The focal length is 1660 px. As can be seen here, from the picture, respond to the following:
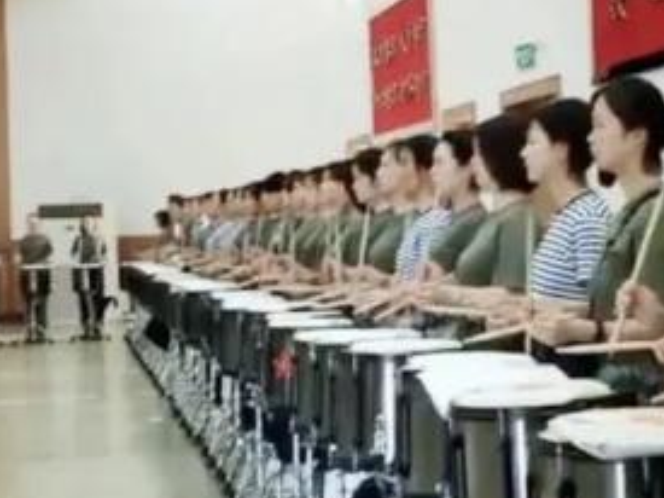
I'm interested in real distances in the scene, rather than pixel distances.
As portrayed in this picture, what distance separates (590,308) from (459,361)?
0.39 m

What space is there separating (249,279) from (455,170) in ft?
11.5

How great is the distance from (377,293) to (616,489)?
3.07m

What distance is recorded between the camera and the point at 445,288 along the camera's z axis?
15.3 feet

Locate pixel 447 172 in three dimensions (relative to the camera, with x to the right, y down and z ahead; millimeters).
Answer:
(360, -237, 5191)

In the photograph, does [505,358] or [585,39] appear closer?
[505,358]

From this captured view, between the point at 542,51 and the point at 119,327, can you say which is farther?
the point at 119,327

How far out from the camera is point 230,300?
21.0 feet

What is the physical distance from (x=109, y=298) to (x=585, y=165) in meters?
13.0

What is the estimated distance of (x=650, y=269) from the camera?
3.33 m

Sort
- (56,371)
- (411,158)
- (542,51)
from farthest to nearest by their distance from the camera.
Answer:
(56,371), (542,51), (411,158)

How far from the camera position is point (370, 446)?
3.94m

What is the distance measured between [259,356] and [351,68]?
31.9ft

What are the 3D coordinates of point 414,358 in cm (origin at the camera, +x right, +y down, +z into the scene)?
(18, 24, 366)

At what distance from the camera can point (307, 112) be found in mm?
16216

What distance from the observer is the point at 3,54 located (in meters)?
17.0

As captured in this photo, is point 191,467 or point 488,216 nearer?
point 488,216

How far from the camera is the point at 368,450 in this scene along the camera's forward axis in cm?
396

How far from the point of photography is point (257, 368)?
5598 mm

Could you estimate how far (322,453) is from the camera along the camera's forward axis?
4.60 metres

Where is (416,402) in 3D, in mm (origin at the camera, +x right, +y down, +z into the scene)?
(179, 323, 3534)

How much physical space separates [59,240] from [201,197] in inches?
79.9

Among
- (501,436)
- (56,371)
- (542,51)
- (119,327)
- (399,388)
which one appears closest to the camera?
(501,436)
